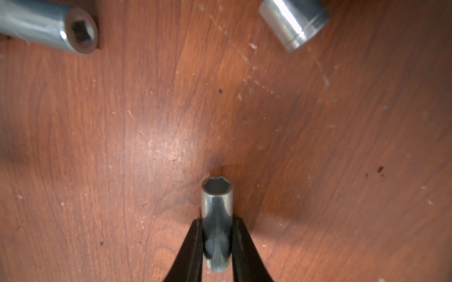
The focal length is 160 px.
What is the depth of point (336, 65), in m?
0.066
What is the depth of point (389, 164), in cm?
7.7
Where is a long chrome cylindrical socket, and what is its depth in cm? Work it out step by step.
Pixel: (217, 186)
Opposite edges: (202, 224), (232, 224)
Size in pixels = 232 − 202 = 30 px
True size ≈ 1.5 cm
Depth = focal length × true size / size in pixels = 160 × 1.5 / 30 = 8.0 cm
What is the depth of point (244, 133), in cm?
7.9
